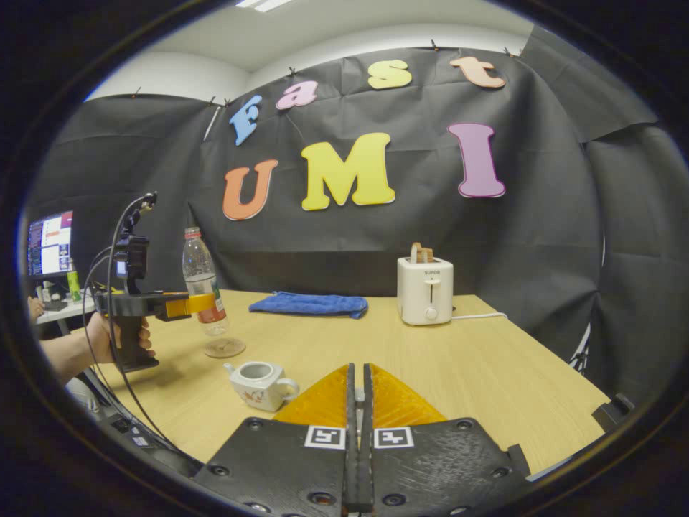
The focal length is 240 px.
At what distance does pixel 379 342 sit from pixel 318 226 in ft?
1.762

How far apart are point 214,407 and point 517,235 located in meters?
0.852

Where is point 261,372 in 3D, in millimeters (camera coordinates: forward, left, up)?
(251, 112, -167)

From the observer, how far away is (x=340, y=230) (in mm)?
795

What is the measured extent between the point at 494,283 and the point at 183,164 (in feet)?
5.430

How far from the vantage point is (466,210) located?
0.618m

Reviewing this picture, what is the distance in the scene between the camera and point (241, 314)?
62.8 cm

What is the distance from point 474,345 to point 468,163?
590 mm

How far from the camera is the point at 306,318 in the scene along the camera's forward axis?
1.985 feet

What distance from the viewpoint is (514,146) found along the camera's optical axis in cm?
49.9

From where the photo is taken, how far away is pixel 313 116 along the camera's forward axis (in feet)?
2.712

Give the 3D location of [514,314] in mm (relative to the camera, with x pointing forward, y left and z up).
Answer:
(570, -552, -204)

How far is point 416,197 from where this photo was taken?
0.679m

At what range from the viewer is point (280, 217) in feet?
2.893

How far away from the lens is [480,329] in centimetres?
42.8

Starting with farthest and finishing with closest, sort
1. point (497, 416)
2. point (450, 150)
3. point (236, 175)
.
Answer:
point (236, 175), point (450, 150), point (497, 416)

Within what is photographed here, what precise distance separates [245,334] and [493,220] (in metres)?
0.783

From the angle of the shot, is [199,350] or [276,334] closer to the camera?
[199,350]

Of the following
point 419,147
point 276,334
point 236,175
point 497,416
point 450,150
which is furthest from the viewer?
point 236,175

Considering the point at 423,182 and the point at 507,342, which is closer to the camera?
the point at 507,342

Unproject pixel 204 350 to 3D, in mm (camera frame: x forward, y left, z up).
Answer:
(374, 297, -213)

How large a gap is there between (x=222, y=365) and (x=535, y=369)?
0.539 metres

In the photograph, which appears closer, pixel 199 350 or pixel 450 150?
pixel 199 350
